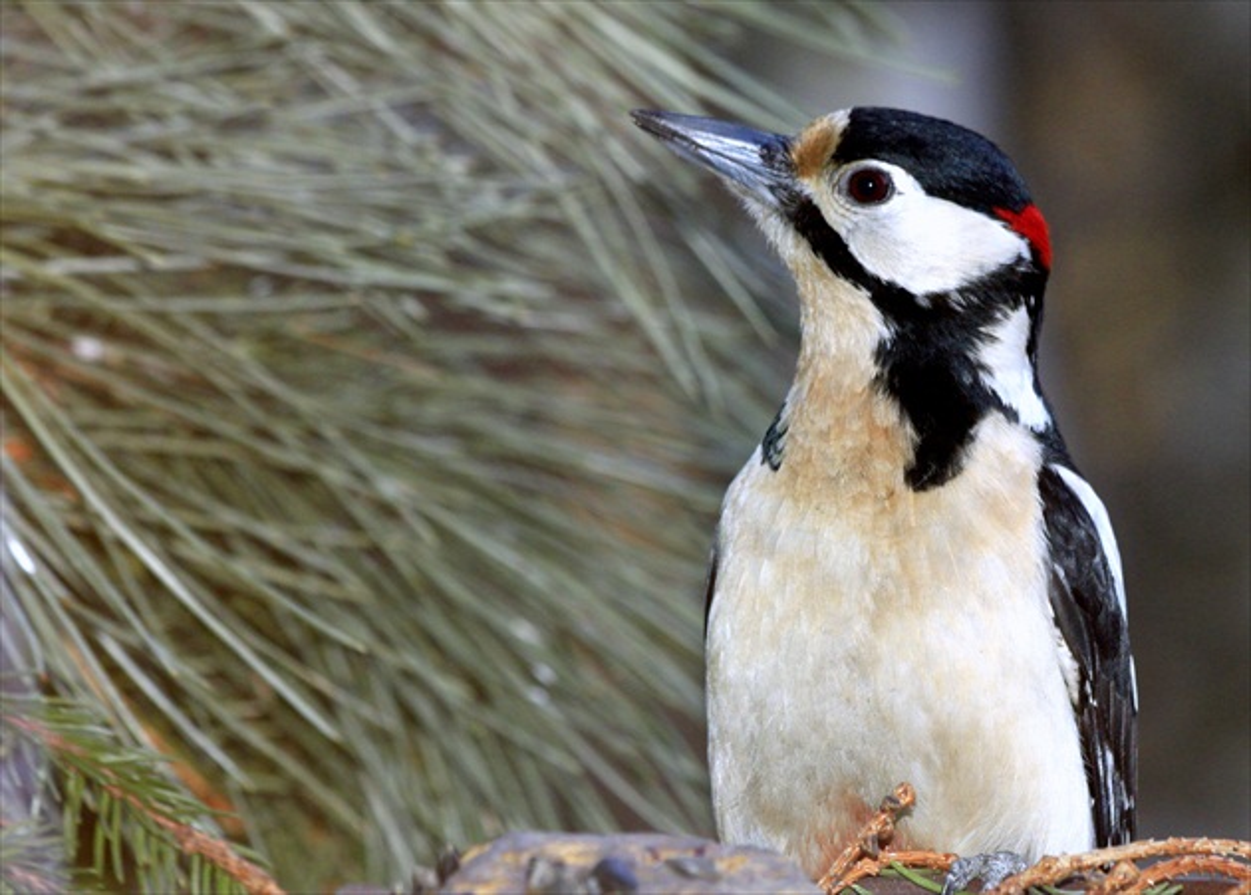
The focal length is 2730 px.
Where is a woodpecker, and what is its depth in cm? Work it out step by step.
Position in the image: (908, 518)
Edges: (866, 108), (950, 882)
Apparent span = √((950 − 866)² + (882 − 108)²) = 779 px
True span ≈ 13.5 cm
Distance = focal length × true span ÷ apparent span = 2730 × 13.5 ÷ 779 = 47.3 cm
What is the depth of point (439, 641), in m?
0.459
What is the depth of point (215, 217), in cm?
44.1
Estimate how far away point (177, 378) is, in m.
0.444
